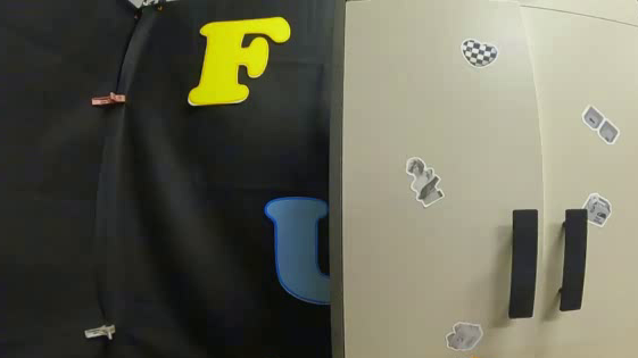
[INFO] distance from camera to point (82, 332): 0.747m.
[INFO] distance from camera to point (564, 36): 0.415m.
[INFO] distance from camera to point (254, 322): 0.947m.
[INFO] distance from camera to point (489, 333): 0.394m.
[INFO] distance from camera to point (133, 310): 0.914m.
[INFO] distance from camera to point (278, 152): 0.986m.
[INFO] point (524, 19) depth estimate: 0.431m.
